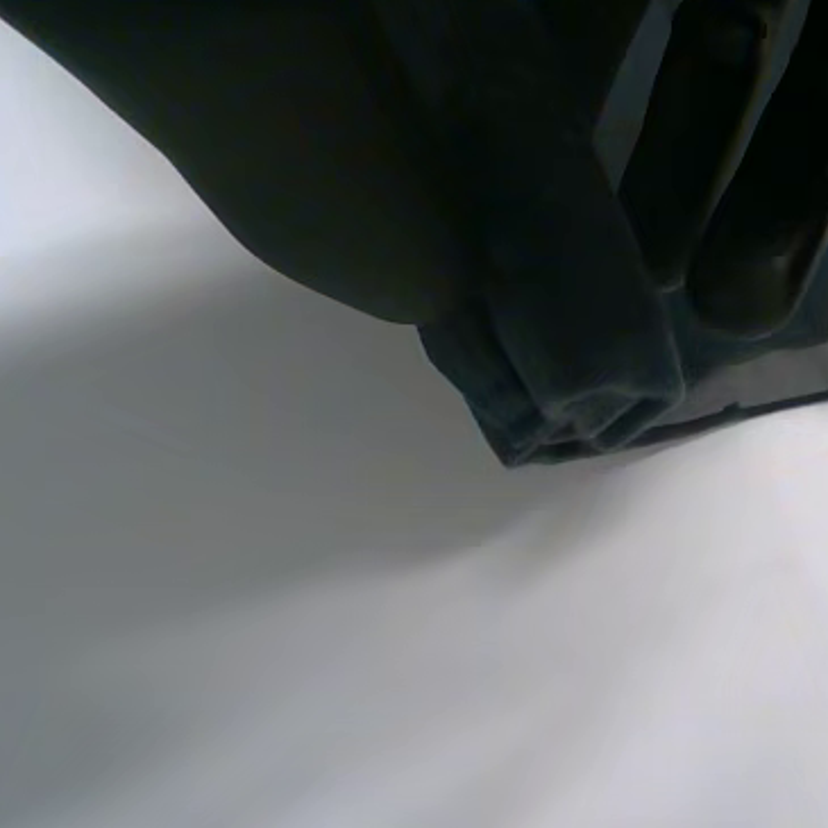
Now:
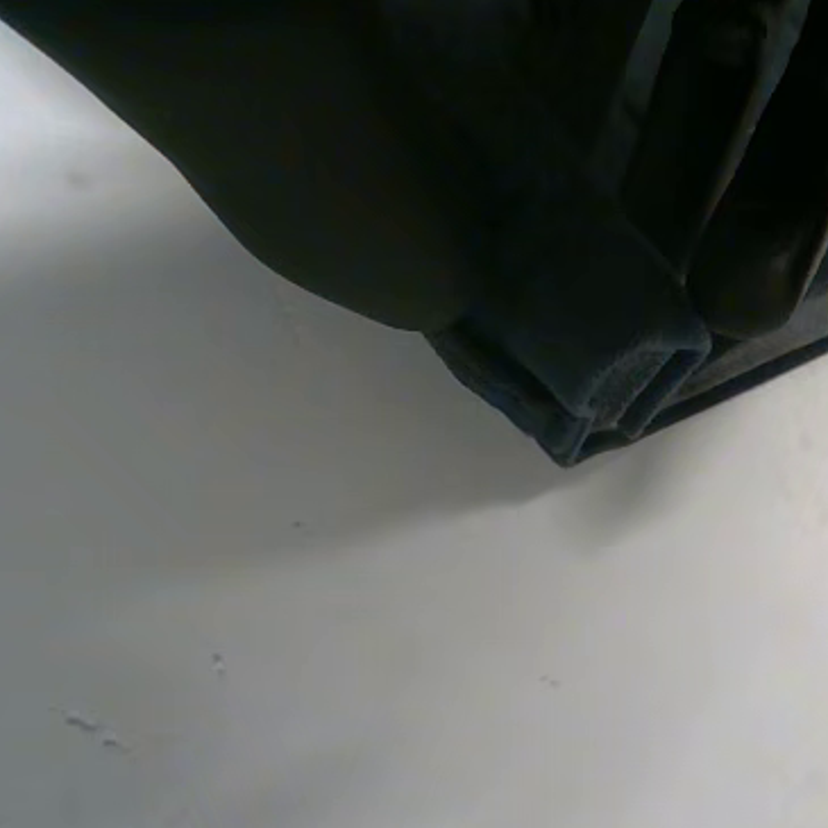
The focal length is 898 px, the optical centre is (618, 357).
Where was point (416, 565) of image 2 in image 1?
[155, 693]
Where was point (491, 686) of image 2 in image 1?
[233, 804]
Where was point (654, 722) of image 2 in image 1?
[412, 820]
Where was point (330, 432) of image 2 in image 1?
[64, 568]
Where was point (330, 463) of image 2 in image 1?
[63, 600]
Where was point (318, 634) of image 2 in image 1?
[44, 773]
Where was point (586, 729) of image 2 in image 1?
out of view
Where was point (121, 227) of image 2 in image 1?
out of view
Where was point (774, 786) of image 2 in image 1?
out of view
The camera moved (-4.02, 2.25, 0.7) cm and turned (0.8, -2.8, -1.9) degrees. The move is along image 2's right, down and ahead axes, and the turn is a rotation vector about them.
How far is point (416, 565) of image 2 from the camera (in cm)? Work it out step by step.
Same point in image 1: (155, 693)
Lens distortion: small
Without the rotation = (155, 693) rotated by (-0.8, 2.8, 1.9) degrees = (196, 685)
Parallax in x = 196 - 416 = -220 px
Pixels from centre = 196 - 618 = -422 px
Depth = (focal length * move right - pixels from centre * move ahead) / parallax = (898 * (-4.02) - (-422) * 0.7) / (-220) = (-3609.96 - (-295.4)) / (-220) = -3314.56 / (-220) = 15.1 cm
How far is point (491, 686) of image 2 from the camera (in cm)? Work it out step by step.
Same point in image 1: (233, 804)
Lens distortion: small
Without the rotation = (233, 804) rotated by (-0.8, 2.8, 1.9) degrees = (267, 799)
Parallax in x = 267 - 491 = -224 px
Pixels from centre = 267 - 618 = -351 px
Depth = (focal length * move right - pixels from centre * move ahead) / parallax = (898 * (-4.02) - (-351) * 0.7) / (-224) = (-3609.96 - (-245.7)) / (-224) = -3364.26 / (-224) = 15.0 cm
